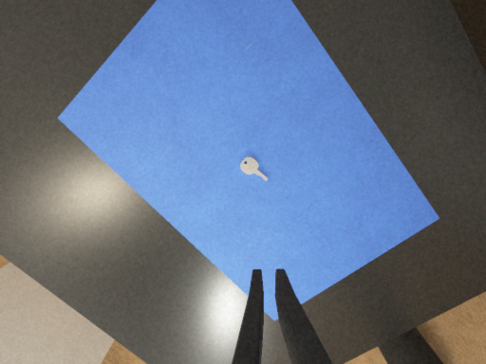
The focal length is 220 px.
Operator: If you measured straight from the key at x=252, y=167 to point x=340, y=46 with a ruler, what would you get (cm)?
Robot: Around 17.6 cm, point to point.
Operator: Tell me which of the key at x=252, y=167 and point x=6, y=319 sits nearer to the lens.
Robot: Should be the key at x=252, y=167.
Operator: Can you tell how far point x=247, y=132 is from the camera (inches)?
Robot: I'd estimate 11.4 in.
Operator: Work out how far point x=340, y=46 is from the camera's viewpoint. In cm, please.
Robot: The camera is 25.8 cm from point x=340, y=46.
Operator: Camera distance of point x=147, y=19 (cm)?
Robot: Somewhere near 25.3 cm.
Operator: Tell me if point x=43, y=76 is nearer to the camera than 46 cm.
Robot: yes
